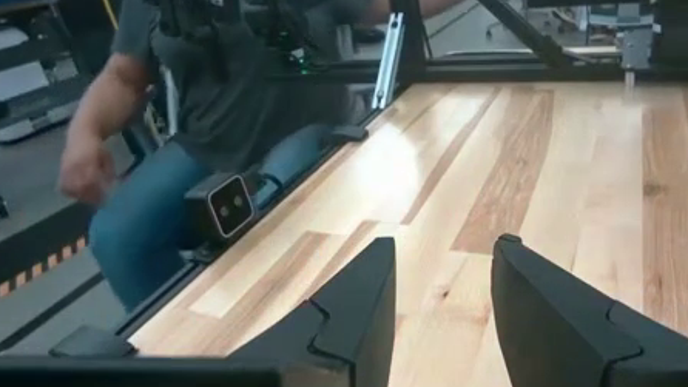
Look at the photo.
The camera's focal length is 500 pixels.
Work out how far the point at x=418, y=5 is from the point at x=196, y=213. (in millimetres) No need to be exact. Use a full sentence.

The point at x=418, y=5 and the point at x=196, y=213 sit about 467 millimetres from each other.

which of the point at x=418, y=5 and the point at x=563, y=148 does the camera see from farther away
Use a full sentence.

Given the point at x=418, y=5 and the point at x=563, y=148, the farther one from the lens is the point at x=418, y=5.

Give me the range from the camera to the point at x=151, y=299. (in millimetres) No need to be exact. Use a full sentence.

From the lens, the point at x=151, y=299 is about 403 millimetres away.

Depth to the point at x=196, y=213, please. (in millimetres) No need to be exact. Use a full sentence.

Along the camera's viewing axis, the point at x=196, y=213 is 430 millimetres out.

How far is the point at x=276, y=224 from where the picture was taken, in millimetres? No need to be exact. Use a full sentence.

The picture puts the point at x=276, y=224 at a depth of 467 millimetres.

